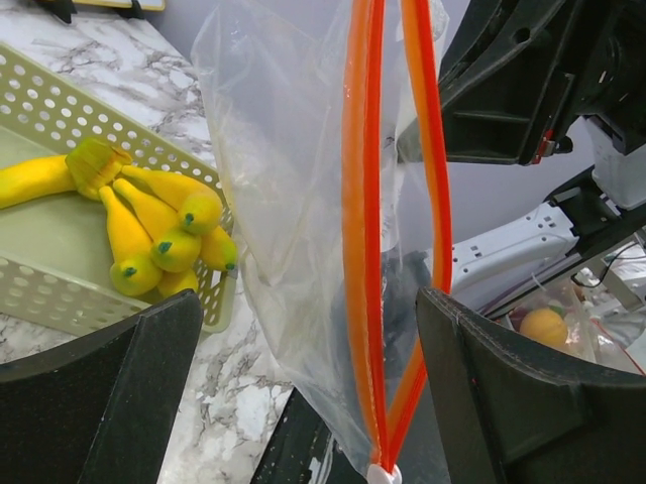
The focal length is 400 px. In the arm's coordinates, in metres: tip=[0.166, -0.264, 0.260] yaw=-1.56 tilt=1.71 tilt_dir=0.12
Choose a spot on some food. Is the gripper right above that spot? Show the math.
Food: at (34, 178)
Spot straight below the gripper: (307, 296)
Error right in the picture ≈ -0.148 m
Error up in the picture ≈ 0.200 m
Picture right, in the arm's axes = (cos(yaw), sin(yaw)) = (cos(-1.56), sin(-1.56)) = (0.011, -1.000)
Picture up, in the arm's axes = (-sin(yaw), cos(yaw)) = (1.000, 0.011)
Move = error right × picture right + error up × picture up = -0.148 × (0.011, -1.000) + 0.200 × (1.000, 0.011) = (0.198, 0.150) m
Target = tip + move = (0.166, -0.264) + (0.198, 0.150) = (0.364, -0.114) m
Length of the move = √(0.198² + 0.150²) = 0.248 m
Lined up (within 0.02 m)? 0.248 ≥ 0.02, so no
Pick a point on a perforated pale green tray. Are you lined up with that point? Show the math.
Perforated pale green tray: at (55, 249)
Spot straight below the gripper: (307, 296)
Error right in the picture ≈ -0.105 m
Error up in the picture ≈ 0.167 m
Picture right, in the arm's axes = (cos(yaw), sin(yaw)) = (cos(-1.56), sin(-1.56)) = (0.011, -1.000)
Picture up, in the arm's axes = (-sin(yaw), cos(yaw)) = (1.000, 0.011)
Move = error right × picture right + error up × picture up = -0.105 × (0.011, -1.000) + 0.167 × (1.000, 0.011) = (0.166, 0.107) m
Target = tip + move = (0.166, -0.264) + (0.166, 0.107) = (0.332, -0.157) m
Length of the move = √(0.166² + 0.107²) = 0.197 m
Lined up (within 0.02 m)? 0.197 ≥ 0.02, so no
